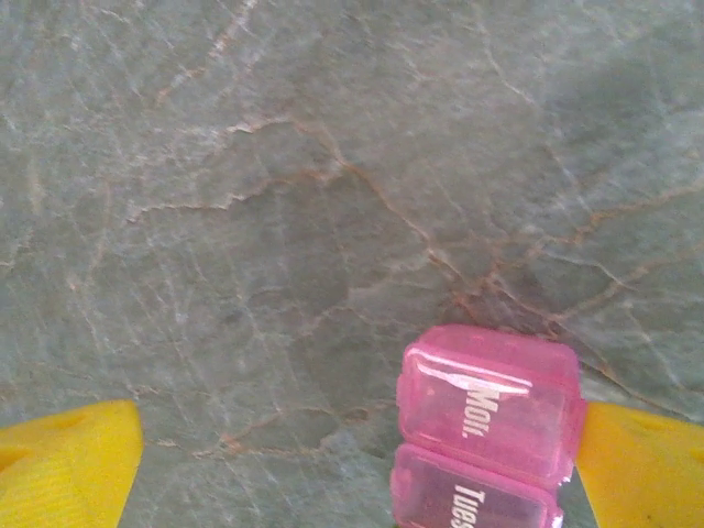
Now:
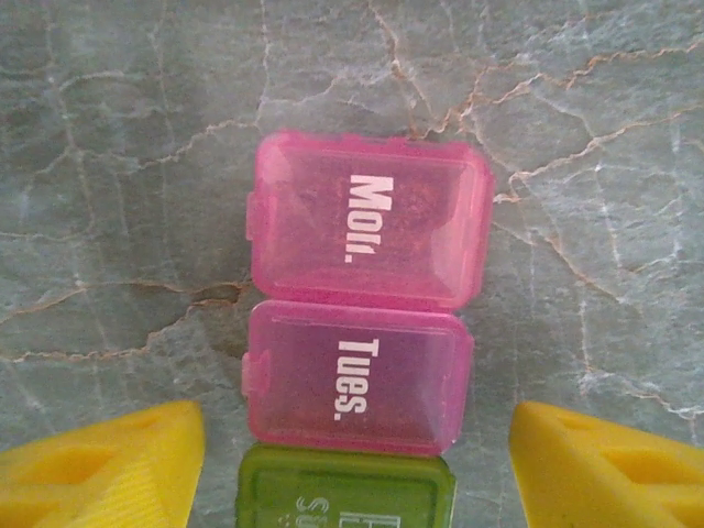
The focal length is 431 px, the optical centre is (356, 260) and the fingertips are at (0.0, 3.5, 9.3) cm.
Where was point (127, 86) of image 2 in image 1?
[275, 294]
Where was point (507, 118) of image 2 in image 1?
[529, 276]
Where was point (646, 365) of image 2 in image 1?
out of view
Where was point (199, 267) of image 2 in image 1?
[338, 398]
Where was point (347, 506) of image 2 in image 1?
out of view
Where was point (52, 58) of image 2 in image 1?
[237, 285]
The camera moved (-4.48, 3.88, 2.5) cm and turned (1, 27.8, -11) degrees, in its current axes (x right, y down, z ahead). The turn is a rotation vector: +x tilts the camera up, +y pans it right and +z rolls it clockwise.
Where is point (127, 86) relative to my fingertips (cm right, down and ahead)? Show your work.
Match in image 1: (275, 294)
Lens distortion: small
Corrected for the turn = (275, 294) rotated by (-1, -27.8, 11) degrees = (7, 267)
Shift in y = 267 - 86 = 181 px
Pixels from centre = 267 - 260 = 7 px
Depth = (focal length * move down - pixels from centre * move ahead) / shift = (431 * 3.88 - 7 * 2.5) / 181 = (1672.28 - 17.5) / 181 = 1654.78 / 181 = 9.1 cm
Right of the camera = (x - centre x) * depth / focal length = (127 - 356) * 9.1 / 431 = -4.8 cm
Down from the camera = (y - centre y) * depth / focal length = (86 - 260) * 9.1 / 431 = -3.7 cm
Offset = (right, down, depth) - fingertips = (-4.8, -3.7, 9.1) - (0.0, 3.5, 9.3) = (-4.8, -7.2, -0.2) cm
Would the fingertips close on that exact spot? no
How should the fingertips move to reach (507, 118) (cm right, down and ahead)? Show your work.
Match in image 1: (529, 276)
Lens distortion: small
Corrected for the turn = (529, 276) rotated by (-1, -27.8, 11) degrees = (306, 293)
Shift in x = 306 - 507 = -201 px
Pixels from centre = 306 - 356 = -50 px
Depth = (focal length * move right - pixels from centre * move ahead) / shift = (431 * (-4.48) - (-50) * 2.5) / (-201) = (-1930.88 - (-125)) / (-201) = -1805.88 / (-201) = 9.0 cm
Right of the camera = (x - centre x) * depth / focal length = (507 - 356) * 9.0 / 431 = 3.2 cm
Down from the camera = (y - centre y) * depth / focal length = (118 - 260) * 9.0 / 431 = -3.0 cm
Offset = (right, down, depth) - fingertips = (3.2, -3.0, 9.0) - (0.0, 3.5, 9.3) = (3.2, -6.5, -0.3) cm
Would the fingertips close on that exact spot? no
